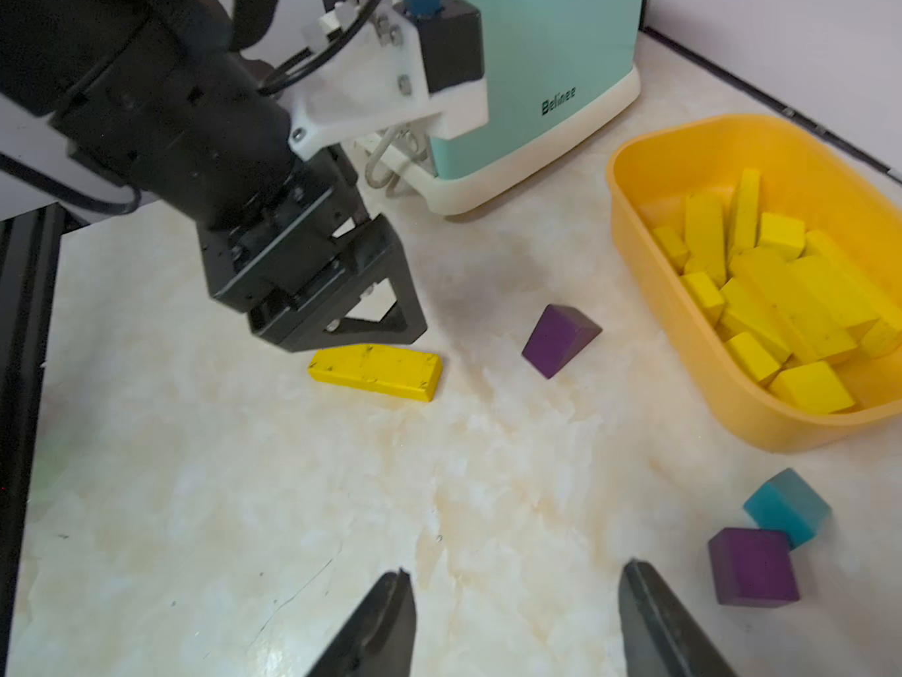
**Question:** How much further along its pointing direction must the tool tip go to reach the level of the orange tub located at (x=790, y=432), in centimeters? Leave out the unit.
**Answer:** 13.0

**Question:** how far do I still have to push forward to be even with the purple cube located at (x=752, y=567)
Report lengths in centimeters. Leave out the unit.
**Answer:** 8.5

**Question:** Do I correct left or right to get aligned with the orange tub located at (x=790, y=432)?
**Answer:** right

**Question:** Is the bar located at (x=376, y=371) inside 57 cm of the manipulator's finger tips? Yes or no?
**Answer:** Yes.

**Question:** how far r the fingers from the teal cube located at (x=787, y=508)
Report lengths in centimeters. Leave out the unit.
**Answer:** 18.8

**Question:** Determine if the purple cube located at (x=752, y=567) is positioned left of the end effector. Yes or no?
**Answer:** No.

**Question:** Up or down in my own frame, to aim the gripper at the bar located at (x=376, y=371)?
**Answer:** down

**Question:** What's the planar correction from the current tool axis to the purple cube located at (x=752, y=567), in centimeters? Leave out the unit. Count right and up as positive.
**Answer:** (11.3, -10.0)

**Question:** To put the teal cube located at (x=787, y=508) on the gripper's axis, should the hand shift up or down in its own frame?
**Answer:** down

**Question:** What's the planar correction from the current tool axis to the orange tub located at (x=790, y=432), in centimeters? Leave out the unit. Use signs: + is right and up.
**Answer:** (14.5, -5.9)

